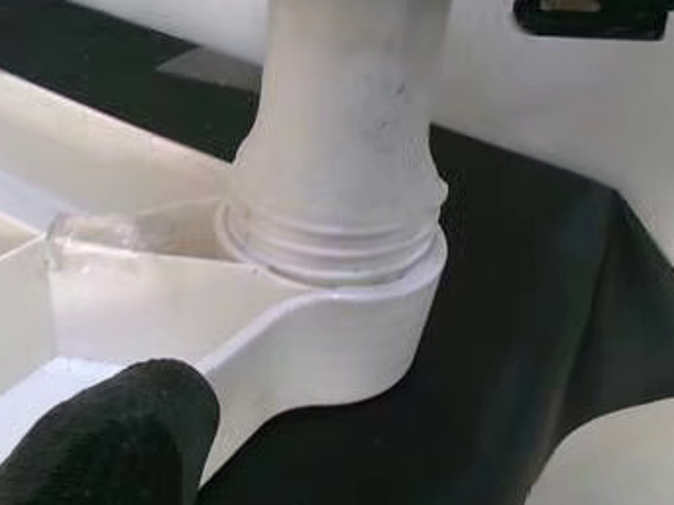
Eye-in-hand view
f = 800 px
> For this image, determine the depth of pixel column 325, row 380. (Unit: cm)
22.2 cm
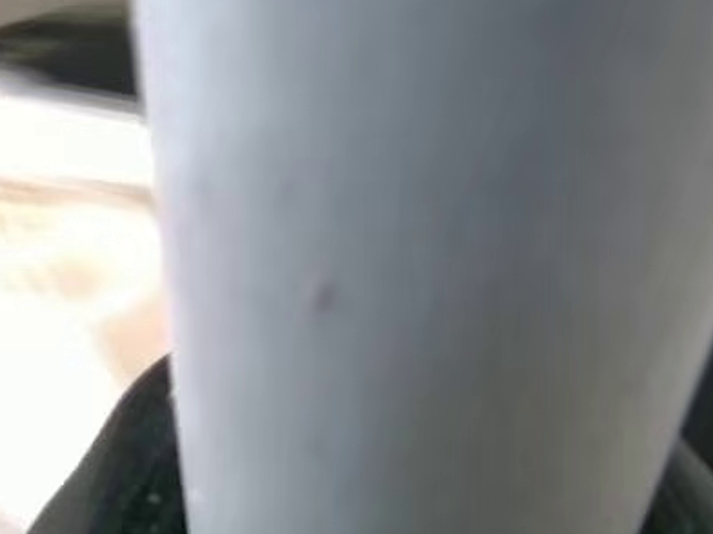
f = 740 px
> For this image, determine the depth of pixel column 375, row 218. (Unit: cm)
5.0 cm
